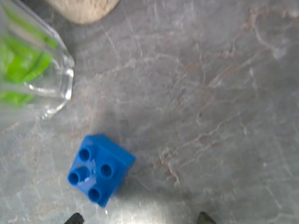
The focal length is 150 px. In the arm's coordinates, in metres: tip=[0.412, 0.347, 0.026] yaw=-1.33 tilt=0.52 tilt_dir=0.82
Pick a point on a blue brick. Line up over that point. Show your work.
Blue brick: at (100, 170)
Going straight down, the gripper lands at: (146, 209)
Offset right in the image ≈ -0.021 m
Offset up in the image ≈ 0.030 m
Image right, in the arm's axes = (cos(yaw), sin(yaw)) = (cos(-1.33), sin(-1.33)) = (0.238, -0.971)
Image up, in the arm's axes = (-sin(yaw), cos(yaw)) = (0.971, 0.238)
Move = offset right · image right + offset up · image up = -0.021 · (0.238, -0.971) + 0.030 · (0.971, 0.238) = (0.024, 0.028) m
Goal = tip + move = (0.412, 0.347) + (0.024, 0.028) = (0.436, 0.375) m
Distance to move = √(0.024² + 0.028²) = 0.037 m
Lined up to begin with (within 0.02 m)? 0.037 ≥ 0.02, so no
